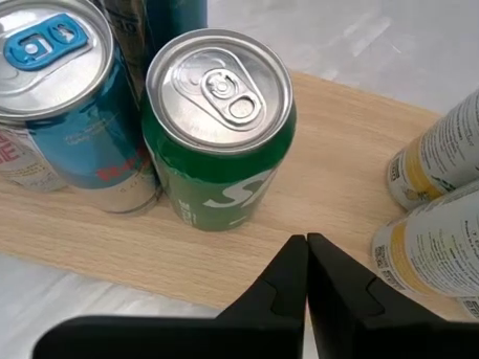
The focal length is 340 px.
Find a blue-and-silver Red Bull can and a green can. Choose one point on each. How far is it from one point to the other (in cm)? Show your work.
Blue-and-silver Red Bull can: pixel (31, 66), depth ≈ 10.5 cm
Green can: pixel (220, 114), depth ≈ 12.2 cm
Gap in the image plane ≈ 5.8 cm
Depth gap = 12.2 - 10.5 = 1.7 cm
Distance = √(gap in the image plane² + depth gap²) = √(5.8² + 1.7²) = 6.0 cm
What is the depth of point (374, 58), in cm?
35.4
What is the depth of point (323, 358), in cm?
8.0
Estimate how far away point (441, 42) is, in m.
0.374
